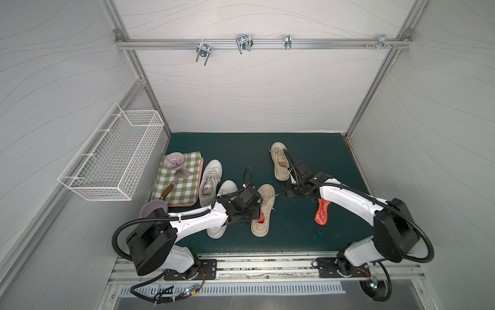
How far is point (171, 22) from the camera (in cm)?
77.6
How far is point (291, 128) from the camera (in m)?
1.236
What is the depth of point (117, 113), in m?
0.761
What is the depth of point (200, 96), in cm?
104.8
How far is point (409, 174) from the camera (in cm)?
79.6
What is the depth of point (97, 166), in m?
0.643
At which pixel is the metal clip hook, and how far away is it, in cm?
(288, 42), 79.6 cm
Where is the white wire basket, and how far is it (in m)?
(109, 165), 0.691 m
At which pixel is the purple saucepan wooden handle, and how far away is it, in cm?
(148, 209), 86.8 cm
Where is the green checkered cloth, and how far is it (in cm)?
(186, 190), 97.3 cm
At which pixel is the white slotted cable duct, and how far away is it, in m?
(189, 290), 0.698 m
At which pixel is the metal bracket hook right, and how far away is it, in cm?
(382, 43), 77.5 cm
